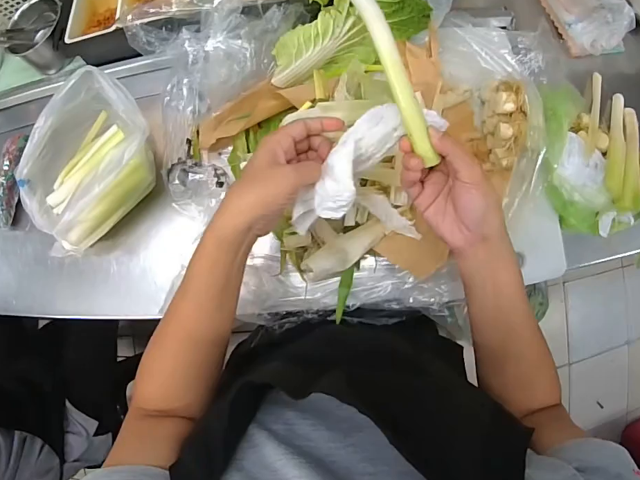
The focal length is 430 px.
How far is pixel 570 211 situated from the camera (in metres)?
0.477

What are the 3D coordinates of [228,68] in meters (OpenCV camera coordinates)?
(-0.111, -0.208, 0.481)

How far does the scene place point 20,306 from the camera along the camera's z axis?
0.525 meters

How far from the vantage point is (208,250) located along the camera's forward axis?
34.8 centimetres

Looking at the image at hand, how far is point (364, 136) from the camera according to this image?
0.362 meters

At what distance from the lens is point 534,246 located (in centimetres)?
49.9

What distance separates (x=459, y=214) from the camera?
0.348m

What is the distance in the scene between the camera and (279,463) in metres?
0.253

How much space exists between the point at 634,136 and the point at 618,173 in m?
0.092

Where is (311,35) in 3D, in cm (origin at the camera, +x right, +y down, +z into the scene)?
(-0.8, -25.3, 48.7)

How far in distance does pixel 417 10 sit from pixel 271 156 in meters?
0.307

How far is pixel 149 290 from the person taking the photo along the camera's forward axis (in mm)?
515

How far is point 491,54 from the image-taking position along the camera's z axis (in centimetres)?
48.9

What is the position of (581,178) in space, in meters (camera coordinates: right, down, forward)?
(0.355, -0.071, 0.490)
